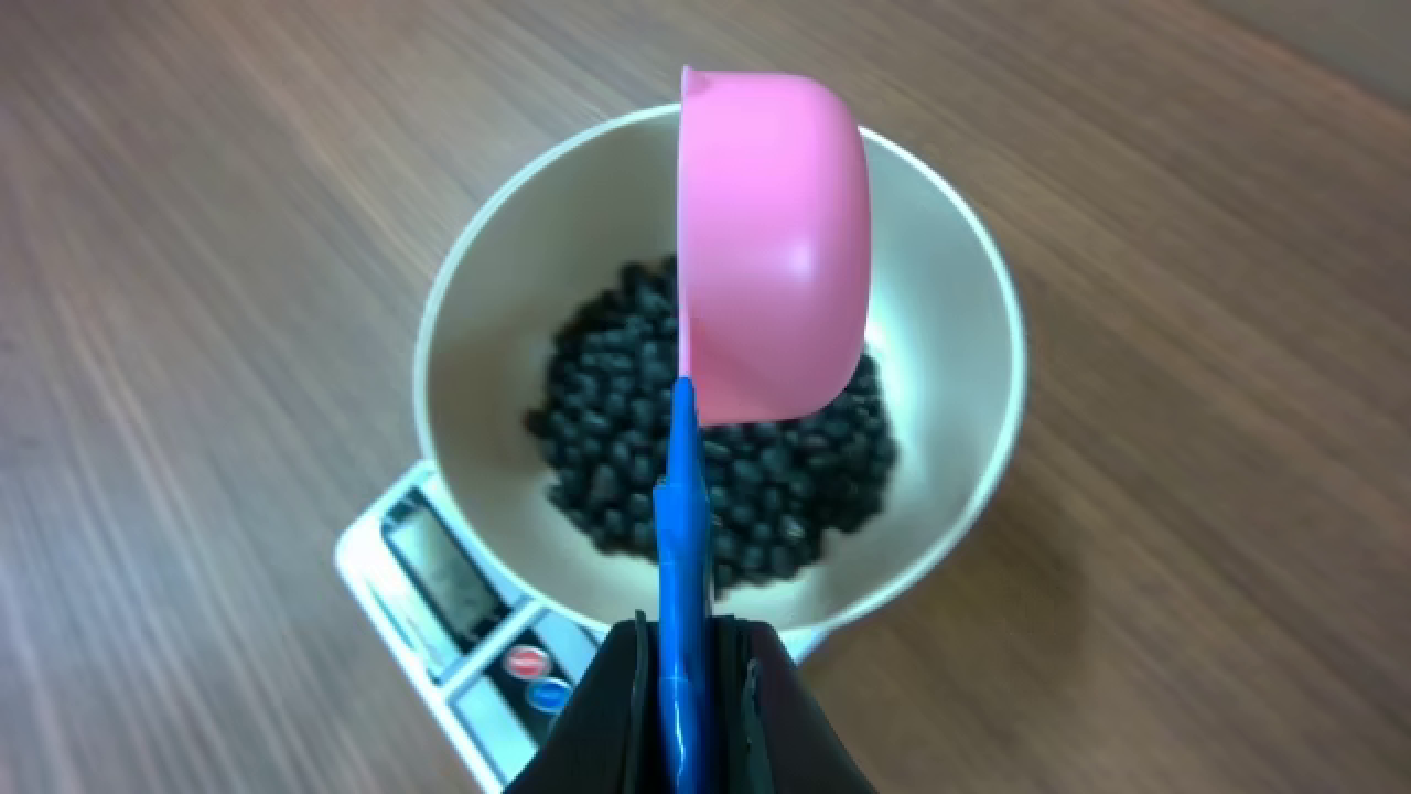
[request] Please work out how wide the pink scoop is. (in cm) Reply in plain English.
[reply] The span of the pink scoop from edge to edge is 3.4 cm.
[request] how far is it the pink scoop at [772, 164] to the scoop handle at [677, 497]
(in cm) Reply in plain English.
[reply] distance from the pink scoop at [772, 164] to the scoop handle at [677, 497] is roughly 6.5 cm
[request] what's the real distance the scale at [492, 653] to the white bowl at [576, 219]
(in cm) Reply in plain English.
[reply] The real-world distance between the scale at [492, 653] and the white bowl at [576, 219] is approximately 15.7 cm.
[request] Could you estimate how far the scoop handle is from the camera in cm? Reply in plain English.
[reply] Along the camera's viewing axis, the scoop handle is 9.0 cm out.
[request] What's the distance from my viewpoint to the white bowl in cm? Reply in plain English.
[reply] Along the camera's viewing axis, the white bowl is 24.7 cm out.
